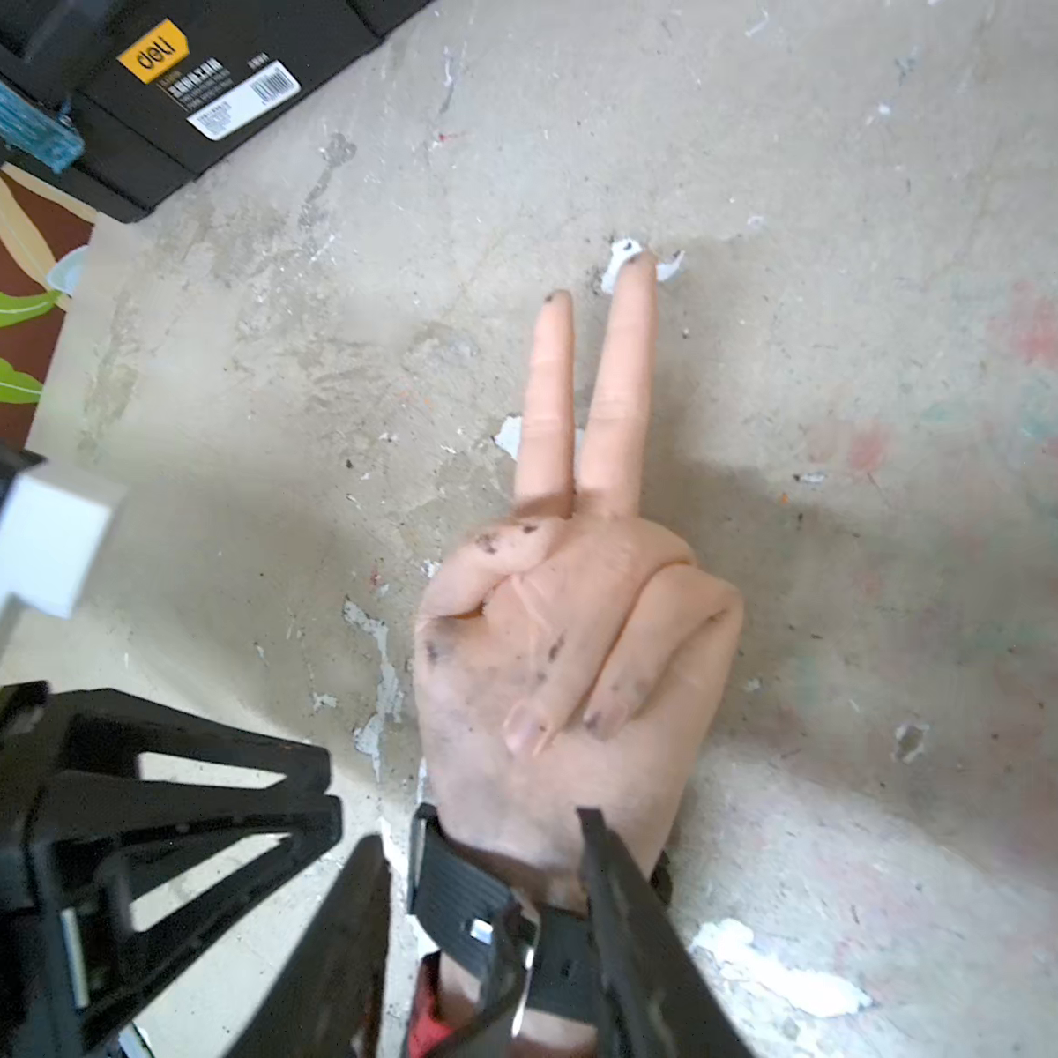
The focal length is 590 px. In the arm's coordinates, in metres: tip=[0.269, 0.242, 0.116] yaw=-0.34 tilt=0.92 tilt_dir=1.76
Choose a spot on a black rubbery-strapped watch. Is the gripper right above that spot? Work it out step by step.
Black rubbery-strapped watch: pixel (458, 894)
Where the gripper would land: (628, 817)
Gap right in the image ≈ -0.041 m
Gap up in the image ≈ -0.019 m
Image right, in the arm's axes = (cos(yaw), sin(yaw)) = (cos(-0.34), sin(-0.34)) = (0.943, -0.333)
Image up, in the arm's axes = (-sin(yaw), cos(yaw)) = (0.333, 0.943)
Move = gap right · image right + gap up · image up = -0.041 · (0.943, -0.333) + (-0.019) · (0.333, 0.943) = (-0.045, -0.004) m
New position = tip + move = (0.269, 0.242) + (-0.045, -0.004) = (0.224, 0.238) m
Length of the move = √((-0.045)² + (-0.004)²) = 0.045 m
Lined up (within 0.02 m)? 0.045 ≥ 0.02, so no
